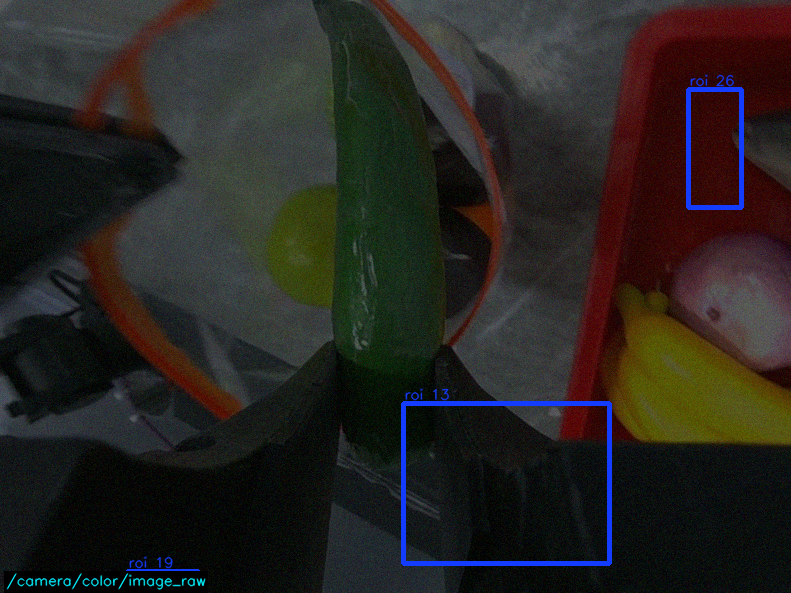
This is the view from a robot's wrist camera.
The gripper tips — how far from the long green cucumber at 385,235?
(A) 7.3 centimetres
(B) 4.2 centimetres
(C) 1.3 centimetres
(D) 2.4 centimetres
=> B
